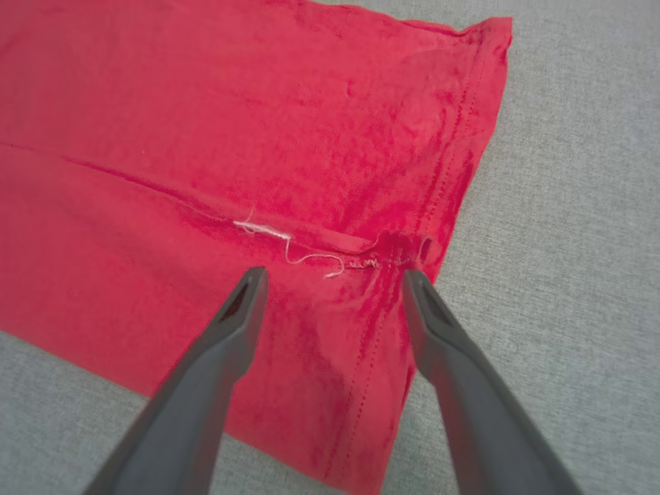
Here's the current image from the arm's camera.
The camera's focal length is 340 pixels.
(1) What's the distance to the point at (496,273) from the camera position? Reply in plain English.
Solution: The camera is 15.2 centimeters from the point at (496,273).
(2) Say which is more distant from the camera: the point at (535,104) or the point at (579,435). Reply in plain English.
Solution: That would be the point at (535,104).
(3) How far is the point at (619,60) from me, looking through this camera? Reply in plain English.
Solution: The point at (619,60) sits about 20.3 centimeters away.
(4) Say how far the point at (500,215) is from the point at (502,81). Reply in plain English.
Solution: About 6.9 centimeters, straight-line.
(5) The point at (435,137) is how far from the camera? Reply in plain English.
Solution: Estimated at 16.5 centimeters.
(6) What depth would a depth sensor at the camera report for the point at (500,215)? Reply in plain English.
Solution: 16.2 centimeters or so.
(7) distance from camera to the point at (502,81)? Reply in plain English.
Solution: I'd say 16.9 centimeters.
